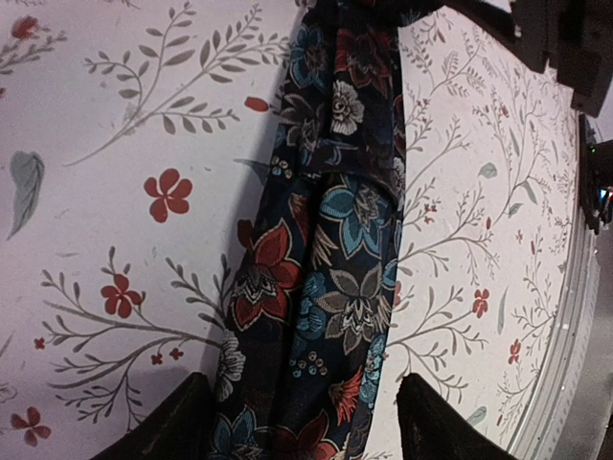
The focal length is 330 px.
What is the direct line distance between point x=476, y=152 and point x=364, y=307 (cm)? The segment joining point x=476, y=152 and point x=364, y=307 has a length of 13.4 centimeters.
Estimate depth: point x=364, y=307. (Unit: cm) The camera sees point x=364, y=307 at a depth of 11.2 centimeters.
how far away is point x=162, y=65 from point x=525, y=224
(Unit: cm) The distance separating point x=525, y=224 and point x=162, y=65 is roughly 24.5 centimeters.
